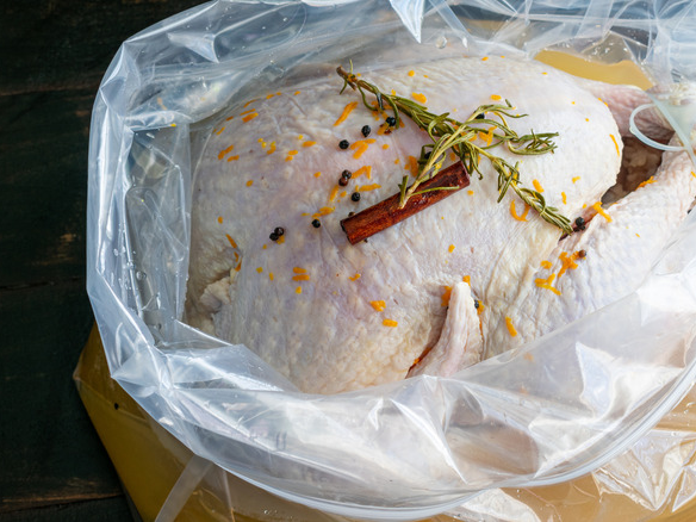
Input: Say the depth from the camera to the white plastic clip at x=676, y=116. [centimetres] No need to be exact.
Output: around 64 cm
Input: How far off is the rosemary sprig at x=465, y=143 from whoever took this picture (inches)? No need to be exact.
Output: around 22 in
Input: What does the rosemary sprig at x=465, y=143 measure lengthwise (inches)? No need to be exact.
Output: around 7 in
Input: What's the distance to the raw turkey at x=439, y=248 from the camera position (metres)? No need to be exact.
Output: around 0.58 m
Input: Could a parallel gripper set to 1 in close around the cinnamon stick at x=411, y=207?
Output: yes
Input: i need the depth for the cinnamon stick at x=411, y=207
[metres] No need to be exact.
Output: around 0.57 m
